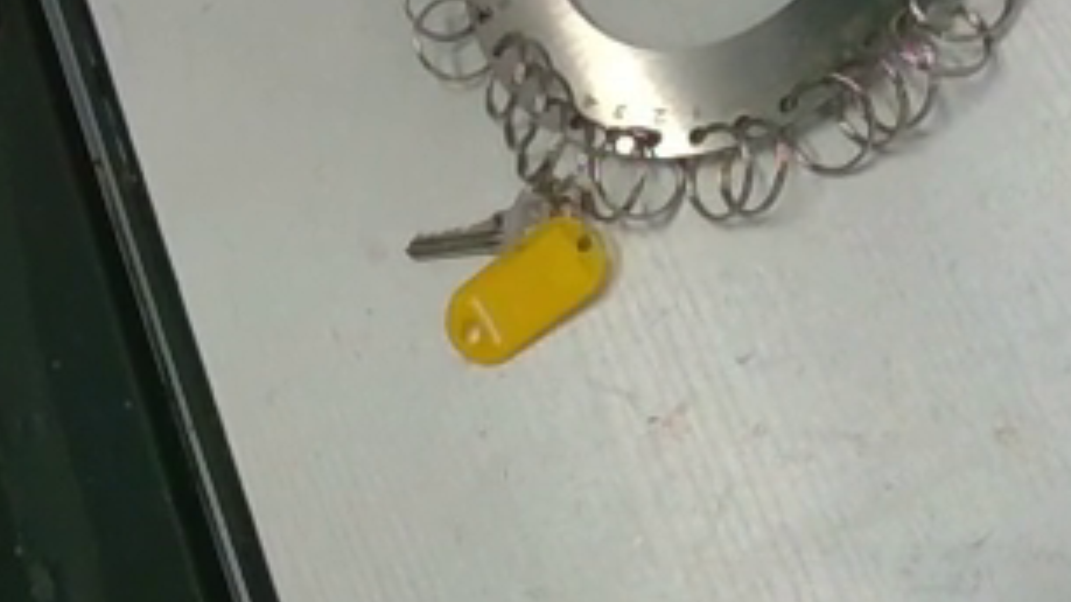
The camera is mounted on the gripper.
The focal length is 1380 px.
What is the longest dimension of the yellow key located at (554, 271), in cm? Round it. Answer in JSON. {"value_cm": 5}
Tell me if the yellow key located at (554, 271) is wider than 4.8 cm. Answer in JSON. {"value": false}
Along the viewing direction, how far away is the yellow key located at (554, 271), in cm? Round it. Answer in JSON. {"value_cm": 34}
